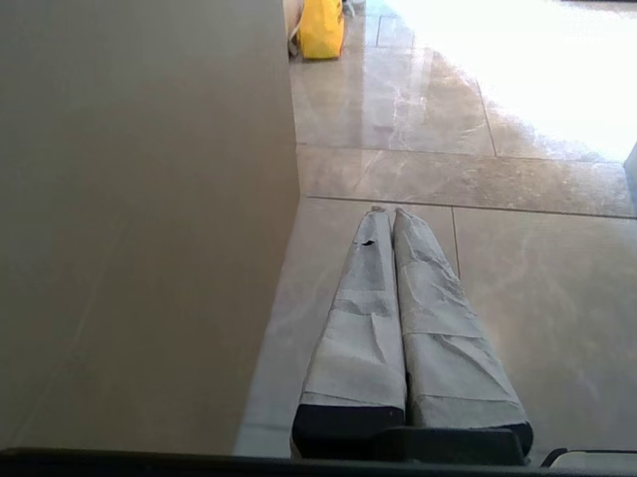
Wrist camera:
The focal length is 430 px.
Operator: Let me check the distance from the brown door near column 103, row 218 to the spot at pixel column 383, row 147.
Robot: 108.8 cm.
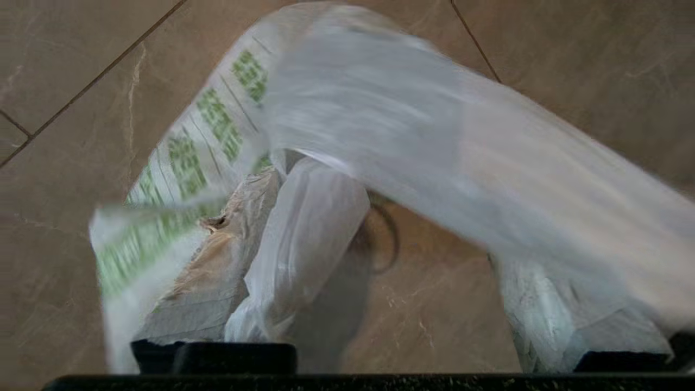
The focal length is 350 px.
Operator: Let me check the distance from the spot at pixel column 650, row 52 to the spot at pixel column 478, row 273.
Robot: 37.4 cm.
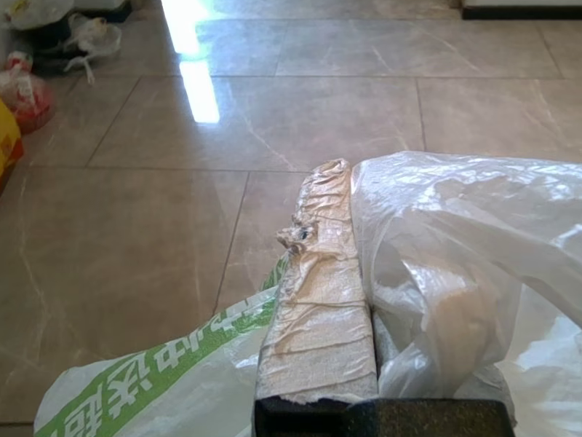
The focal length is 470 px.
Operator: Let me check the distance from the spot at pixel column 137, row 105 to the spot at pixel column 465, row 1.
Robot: 110.6 cm.
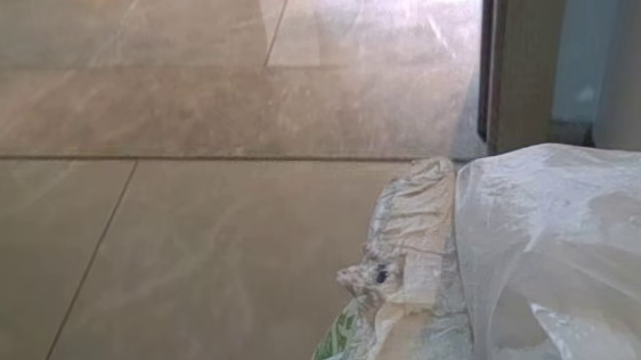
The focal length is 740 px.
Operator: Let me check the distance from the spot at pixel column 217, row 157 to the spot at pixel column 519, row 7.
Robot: 51.4 cm.
